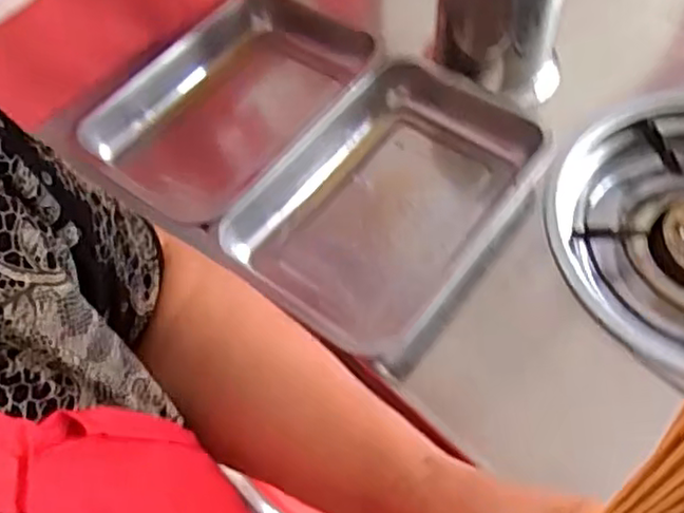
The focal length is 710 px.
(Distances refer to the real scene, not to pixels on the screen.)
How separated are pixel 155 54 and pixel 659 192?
59.9 cm

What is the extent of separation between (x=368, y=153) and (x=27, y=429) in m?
0.60

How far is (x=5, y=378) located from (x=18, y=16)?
62.0cm

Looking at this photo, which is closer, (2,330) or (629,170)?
(2,330)

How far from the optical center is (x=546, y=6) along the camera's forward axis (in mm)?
696

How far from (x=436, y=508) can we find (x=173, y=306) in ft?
0.52

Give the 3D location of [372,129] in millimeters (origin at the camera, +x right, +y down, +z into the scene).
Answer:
(34, -145, 804)

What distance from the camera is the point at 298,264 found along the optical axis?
69.6 cm

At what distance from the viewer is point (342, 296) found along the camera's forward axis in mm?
671

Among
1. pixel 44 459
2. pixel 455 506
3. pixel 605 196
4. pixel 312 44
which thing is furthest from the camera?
pixel 312 44

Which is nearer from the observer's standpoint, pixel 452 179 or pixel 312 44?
pixel 452 179

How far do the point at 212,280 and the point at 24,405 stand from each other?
16.6 centimetres

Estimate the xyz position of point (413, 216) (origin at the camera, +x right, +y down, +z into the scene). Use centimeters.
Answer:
(7.2, -4.0, 71.5)

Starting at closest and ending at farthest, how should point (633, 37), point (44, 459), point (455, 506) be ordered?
point (44, 459), point (455, 506), point (633, 37)

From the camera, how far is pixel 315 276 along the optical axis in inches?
27.03

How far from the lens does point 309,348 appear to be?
14.39 inches

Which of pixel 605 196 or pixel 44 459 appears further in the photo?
pixel 605 196

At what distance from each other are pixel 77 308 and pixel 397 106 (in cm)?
59.9

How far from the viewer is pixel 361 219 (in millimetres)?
720

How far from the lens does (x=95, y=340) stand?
25.3cm

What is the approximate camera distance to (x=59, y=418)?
0.724 feet

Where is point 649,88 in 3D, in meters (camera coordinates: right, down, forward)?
(0.426, -0.233, 0.979)

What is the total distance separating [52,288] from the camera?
0.23 metres
